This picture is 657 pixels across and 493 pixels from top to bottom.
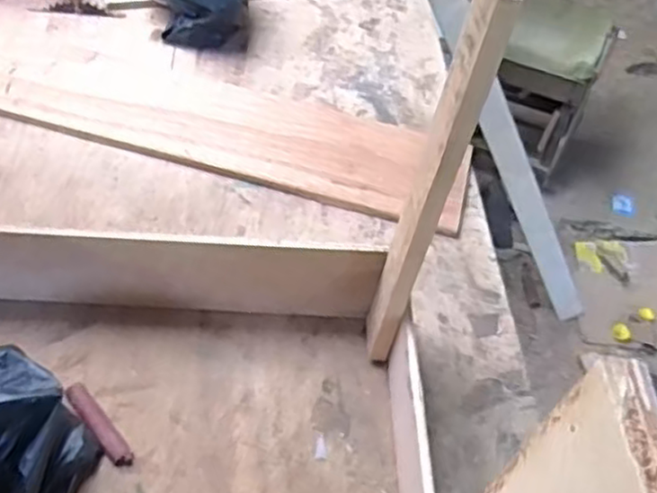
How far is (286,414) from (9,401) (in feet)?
0.928

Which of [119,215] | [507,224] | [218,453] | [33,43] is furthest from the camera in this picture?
[507,224]

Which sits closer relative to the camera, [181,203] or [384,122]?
[181,203]

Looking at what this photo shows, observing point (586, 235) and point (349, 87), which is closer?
point (349, 87)

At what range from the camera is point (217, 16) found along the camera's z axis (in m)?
1.091

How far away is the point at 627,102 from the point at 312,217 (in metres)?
1.800

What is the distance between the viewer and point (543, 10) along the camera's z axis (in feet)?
6.441

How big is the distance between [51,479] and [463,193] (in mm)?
631

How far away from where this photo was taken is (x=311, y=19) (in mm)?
1229

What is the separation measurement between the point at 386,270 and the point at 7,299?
0.437 metres

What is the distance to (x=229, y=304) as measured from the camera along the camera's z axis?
2.728ft

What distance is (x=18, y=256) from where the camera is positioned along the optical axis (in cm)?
75.4

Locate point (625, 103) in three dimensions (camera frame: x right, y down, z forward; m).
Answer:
(0.964, -0.465, 2.386)

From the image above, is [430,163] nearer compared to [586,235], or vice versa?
[430,163]

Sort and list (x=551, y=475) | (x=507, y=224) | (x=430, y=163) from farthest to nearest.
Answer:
(x=507, y=224) > (x=430, y=163) > (x=551, y=475)

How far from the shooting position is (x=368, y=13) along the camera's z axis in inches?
49.88

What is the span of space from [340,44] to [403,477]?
29.29 inches

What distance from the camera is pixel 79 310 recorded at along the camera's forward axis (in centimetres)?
80.7

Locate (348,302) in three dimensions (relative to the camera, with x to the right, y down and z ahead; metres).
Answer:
(0.022, 0.064, 0.819)

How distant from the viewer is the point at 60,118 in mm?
997

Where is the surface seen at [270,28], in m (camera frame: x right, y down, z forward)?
(-0.098, -0.370, 1.201)

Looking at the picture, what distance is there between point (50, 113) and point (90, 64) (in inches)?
4.70

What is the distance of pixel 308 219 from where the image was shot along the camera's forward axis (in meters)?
0.940
